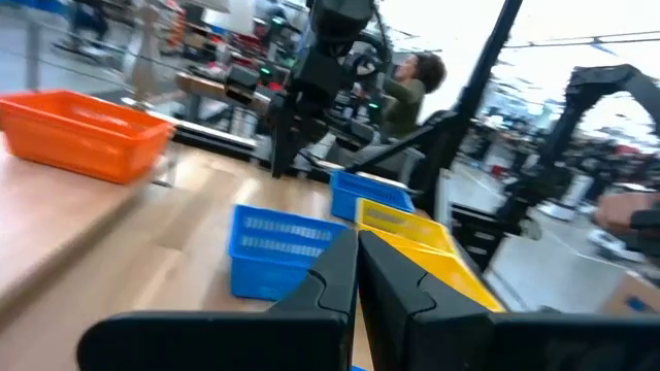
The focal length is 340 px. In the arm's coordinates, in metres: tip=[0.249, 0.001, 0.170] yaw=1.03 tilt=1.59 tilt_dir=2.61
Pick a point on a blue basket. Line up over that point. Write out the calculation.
Blue basket: at (278, 240)
Going straight down, the gripper lands: below the image
Offset right in the image: about -0.033 m
Offset up in the image: about 0.300 m
Image right, in the arm's axes = (cos(yaw), sin(yaw)) = (cos(1.03), sin(1.03)) = (0.515, 0.857)
Image up, in the arm's axes = (-sin(yaw), cos(yaw)) = (-0.857, 0.515)
Move = offset right * image right + offset up * image up = -0.033 * (0.515, 0.857) + 0.300 * (-0.857, 0.515) = (-0.274, 0.126) m
New position = tip + move = (0.249, 0.001) + (-0.274, 0.126) = (-0.025, 0.127) m
Length of the move = sqrt((-0.274)^2 + 0.126^2) = 0.302 m
Already lined up (within 0.02 m)? 0.302 >= 0.02, so no
